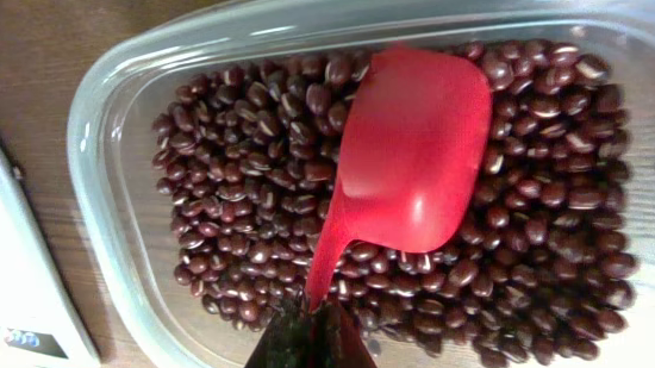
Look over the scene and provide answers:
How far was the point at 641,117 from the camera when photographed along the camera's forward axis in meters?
0.126

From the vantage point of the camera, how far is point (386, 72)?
0.099 meters

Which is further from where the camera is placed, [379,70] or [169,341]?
[169,341]

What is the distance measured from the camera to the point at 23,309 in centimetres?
24.5

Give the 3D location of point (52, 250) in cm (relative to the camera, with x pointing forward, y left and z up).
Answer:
(24.8, 18.0, -4.4)

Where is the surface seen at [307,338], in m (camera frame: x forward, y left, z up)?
(0.074, 0.004, -0.029)

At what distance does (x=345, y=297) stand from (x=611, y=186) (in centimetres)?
8.1

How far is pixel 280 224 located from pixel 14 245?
0.201m

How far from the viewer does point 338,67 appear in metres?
0.102

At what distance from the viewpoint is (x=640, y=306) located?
148 mm

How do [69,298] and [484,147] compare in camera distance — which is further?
[69,298]

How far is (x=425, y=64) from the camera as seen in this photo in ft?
0.328

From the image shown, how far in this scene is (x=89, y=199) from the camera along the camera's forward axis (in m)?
0.113

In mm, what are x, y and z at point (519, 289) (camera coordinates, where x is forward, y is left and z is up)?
(111, -55, -30)

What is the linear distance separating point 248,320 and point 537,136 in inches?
4.24

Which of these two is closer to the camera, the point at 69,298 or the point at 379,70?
the point at 379,70

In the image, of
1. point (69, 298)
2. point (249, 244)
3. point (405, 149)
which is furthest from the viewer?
point (69, 298)

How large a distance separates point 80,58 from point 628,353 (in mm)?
277

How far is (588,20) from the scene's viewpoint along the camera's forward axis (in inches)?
4.65

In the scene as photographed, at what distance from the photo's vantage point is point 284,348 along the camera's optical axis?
68mm

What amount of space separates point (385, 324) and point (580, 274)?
2.25 inches

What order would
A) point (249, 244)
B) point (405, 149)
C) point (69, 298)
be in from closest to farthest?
point (405, 149)
point (249, 244)
point (69, 298)

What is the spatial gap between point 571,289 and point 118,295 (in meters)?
0.135
